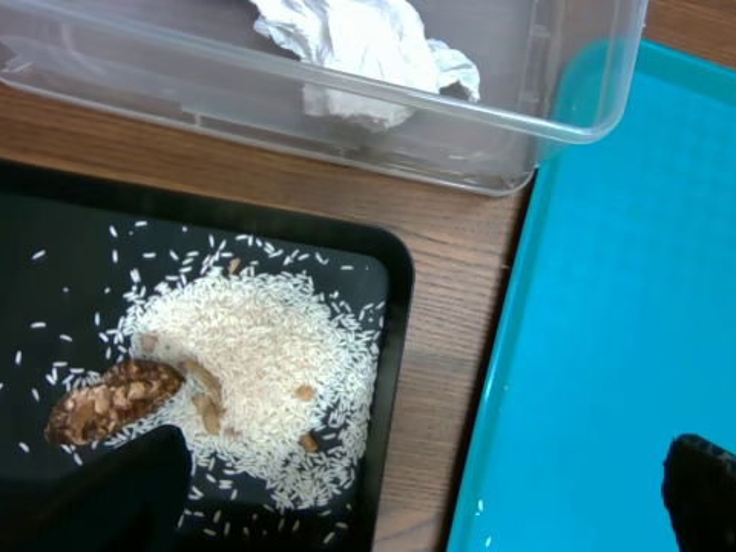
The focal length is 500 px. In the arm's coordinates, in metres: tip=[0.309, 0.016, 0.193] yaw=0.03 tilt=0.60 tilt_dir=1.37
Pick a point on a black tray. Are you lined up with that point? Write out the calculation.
Black tray: pixel (29, 244)
Going straight down, the gripper lands at: (375, 377)
Offset right in the image ≈ -0.188 m
Offset up in the image ≈ 0.070 m
Image right, in the arm's axes = (cos(yaw), sin(yaw)) = (cos(0.03), sin(0.03)) = (1.000, 0.030)
Image up, in the arm's axes = (-sin(yaw), cos(yaw)) = (-0.030, 1.000)
Move = offset right * image right + offset up * image up = -0.188 * (1.000, 0.030) + 0.070 * (-0.030, 1.000) = (-0.190, 0.064) m
New position = tip + move = (0.309, 0.016) + (-0.190, 0.064) = (0.119, 0.080) m
Distance to move = sqrt((-0.190)^2 + 0.064^2) = 0.200 m
Lined up (within 0.02 m)? 0.200 >= 0.02, so no
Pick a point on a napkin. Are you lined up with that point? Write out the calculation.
Napkin: pixel (359, 55)
Going straight down, the gripper lands at: (375, 377)
Offset right in the image ≈ -0.014 m
Offset up in the image ≈ 0.171 m
Image right, in the arm's axes = (cos(yaw), sin(yaw)) = (cos(0.03), sin(0.03)) = (1.000, 0.030)
Image up, in the arm's axes = (-sin(yaw), cos(yaw)) = (-0.030, 1.000)
Move = offset right * image right + offset up * image up = -0.014 * (1.000, 0.030) + 0.171 * (-0.030, 1.000) = (-0.019, 0.171) m
New position = tip + move = (0.309, 0.016) + (-0.019, 0.171) = (0.290, 0.187) m
Distance to move = sqrt((-0.019)^2 + 0.171^2) = 0.172 m
Lined up (within 0.02 m)? 0.172 >= 0.02, so no
